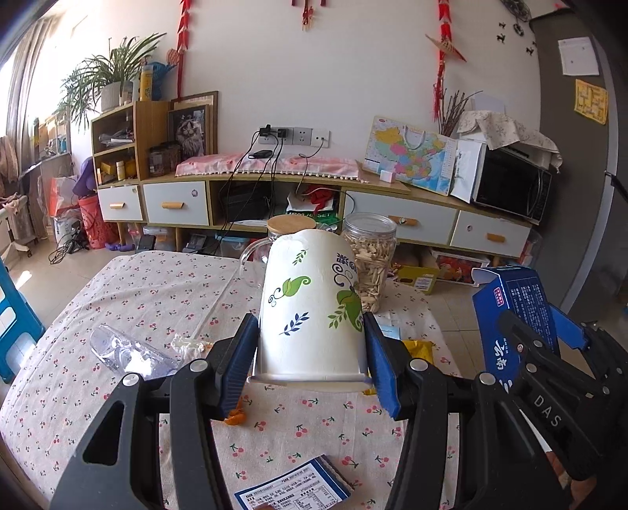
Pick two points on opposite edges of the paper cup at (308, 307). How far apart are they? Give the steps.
True size ≈ 4.8 cm
Endpoints: (260, 302), (362, 314)
Size in pixels = sqrt((362 - 260)^2 + (314 - 302)^2) = 103 px
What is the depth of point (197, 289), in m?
0.411
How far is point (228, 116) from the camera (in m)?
0.985
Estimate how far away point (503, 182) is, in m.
0.693
